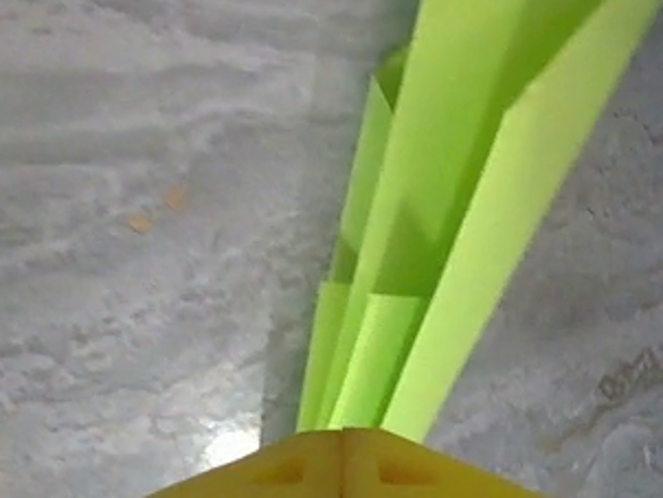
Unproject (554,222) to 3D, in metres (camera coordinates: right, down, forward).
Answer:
(0.055, -0.007, 0.214)

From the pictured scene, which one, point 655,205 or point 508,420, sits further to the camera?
point 655,205

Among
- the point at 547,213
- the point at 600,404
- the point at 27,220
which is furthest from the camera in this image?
the point at 600,404

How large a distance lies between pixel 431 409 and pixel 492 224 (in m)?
0.040

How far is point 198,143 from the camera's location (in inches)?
5.84

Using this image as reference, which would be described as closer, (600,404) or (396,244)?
(396,244)

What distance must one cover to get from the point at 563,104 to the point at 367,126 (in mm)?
43

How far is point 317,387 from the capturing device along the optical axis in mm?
171

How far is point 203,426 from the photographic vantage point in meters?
0.158

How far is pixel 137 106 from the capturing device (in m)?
0.140

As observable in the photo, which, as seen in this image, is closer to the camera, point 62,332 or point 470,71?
point 62,332

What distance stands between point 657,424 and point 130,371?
172 millimetres

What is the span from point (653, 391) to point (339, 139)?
140mm

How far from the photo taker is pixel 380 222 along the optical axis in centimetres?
16.7

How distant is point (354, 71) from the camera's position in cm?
16.8

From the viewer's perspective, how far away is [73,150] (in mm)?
135

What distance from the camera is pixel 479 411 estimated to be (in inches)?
8.10

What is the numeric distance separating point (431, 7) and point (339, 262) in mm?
53

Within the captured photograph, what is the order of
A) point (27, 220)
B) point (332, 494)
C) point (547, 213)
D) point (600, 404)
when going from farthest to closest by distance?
point (600, 404) → point (547, 213) → point (27, 220) → point (332, 494)

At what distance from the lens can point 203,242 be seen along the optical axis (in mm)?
152

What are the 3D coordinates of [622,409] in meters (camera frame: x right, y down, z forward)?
(0.081, 0.044, 0.244)

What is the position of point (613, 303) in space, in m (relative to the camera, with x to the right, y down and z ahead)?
(0.076, 0.014, 0.235)
